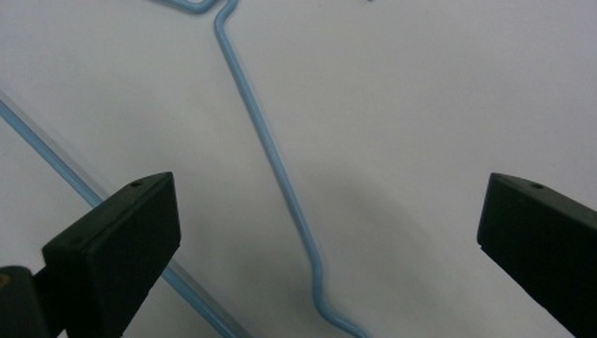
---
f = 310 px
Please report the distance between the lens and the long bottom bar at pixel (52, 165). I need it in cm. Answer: 14.6
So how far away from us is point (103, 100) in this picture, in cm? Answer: 14.9
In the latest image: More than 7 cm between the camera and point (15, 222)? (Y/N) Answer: Y
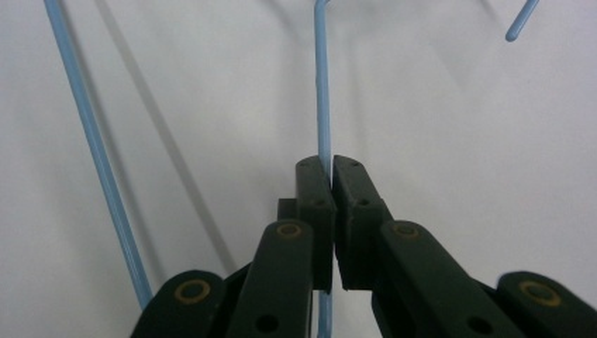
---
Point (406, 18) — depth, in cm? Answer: 15.2
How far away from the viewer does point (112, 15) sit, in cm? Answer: 14.3
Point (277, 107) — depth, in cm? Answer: 14.3
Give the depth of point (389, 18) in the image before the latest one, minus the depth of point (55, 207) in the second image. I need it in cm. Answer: 2.2
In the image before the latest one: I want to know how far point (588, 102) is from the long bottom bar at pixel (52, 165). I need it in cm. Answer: 26.4
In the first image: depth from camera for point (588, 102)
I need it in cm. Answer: 15.1
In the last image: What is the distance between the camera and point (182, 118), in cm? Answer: 14.0
